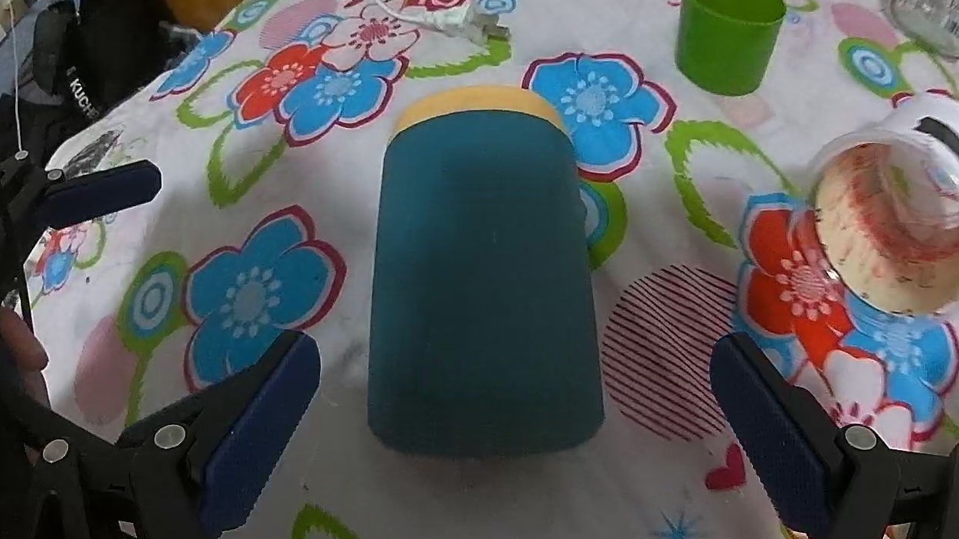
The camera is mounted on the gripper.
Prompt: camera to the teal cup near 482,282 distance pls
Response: 11.7 cm

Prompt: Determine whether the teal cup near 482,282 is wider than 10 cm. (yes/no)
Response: no

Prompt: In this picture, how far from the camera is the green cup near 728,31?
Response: 18.6 cm

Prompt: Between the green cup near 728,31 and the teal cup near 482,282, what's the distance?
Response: 15.8 cm

